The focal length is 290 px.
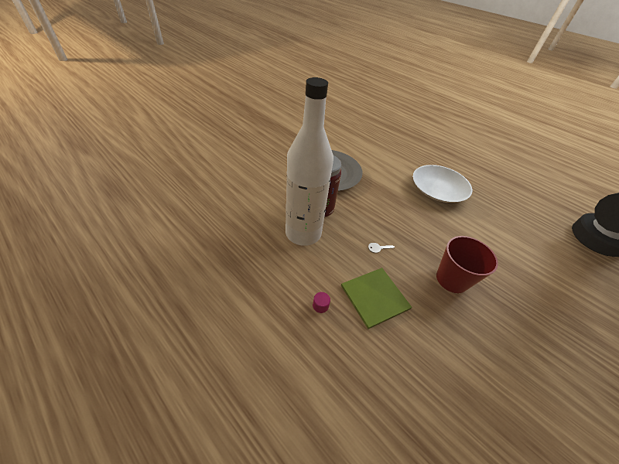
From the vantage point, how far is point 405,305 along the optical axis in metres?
0.508

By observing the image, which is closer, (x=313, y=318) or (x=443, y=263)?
(x=313, y=318)

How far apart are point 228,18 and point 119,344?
6.035ft

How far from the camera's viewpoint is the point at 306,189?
0.482m

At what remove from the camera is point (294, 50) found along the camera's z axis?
1.378 metres

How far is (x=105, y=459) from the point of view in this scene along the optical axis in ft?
1.143

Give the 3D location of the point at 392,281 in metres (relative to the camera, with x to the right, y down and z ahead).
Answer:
(0.153, 0.092, 0.540)

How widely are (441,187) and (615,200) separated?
1.065 ft

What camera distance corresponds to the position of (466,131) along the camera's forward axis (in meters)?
0.971

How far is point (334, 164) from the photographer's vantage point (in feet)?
1.871

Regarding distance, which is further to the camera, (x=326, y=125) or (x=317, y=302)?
(x=326, y=125)

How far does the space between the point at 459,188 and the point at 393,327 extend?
1.445 feet

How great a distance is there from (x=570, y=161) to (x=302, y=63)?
1050mm

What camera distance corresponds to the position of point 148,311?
475 mm

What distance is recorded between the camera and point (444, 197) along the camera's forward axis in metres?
0.722

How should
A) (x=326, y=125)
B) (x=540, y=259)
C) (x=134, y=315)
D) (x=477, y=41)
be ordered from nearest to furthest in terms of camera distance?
(x=134, y=315) < (x=540, y=259) < (x=326, y=125) < (x=477, y=41)

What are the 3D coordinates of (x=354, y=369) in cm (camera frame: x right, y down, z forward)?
(6.8, 20.6, 43.9)
